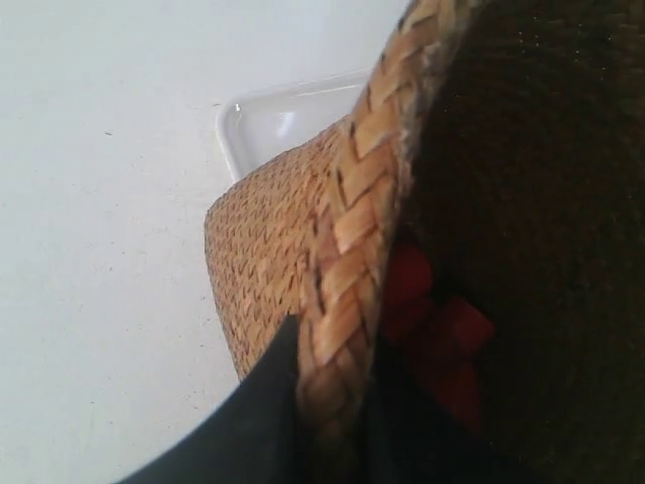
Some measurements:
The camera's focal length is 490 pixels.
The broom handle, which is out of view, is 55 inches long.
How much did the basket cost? I can't tell the basket's price from a photo.
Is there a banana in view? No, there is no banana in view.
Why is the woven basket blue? It's tan, not blue.
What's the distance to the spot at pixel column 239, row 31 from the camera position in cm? 45.7
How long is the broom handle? The broom handle is 55 inches long.
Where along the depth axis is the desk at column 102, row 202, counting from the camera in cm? 37.2
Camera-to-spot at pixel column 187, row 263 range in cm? 37.5
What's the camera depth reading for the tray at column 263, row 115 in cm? 43.2
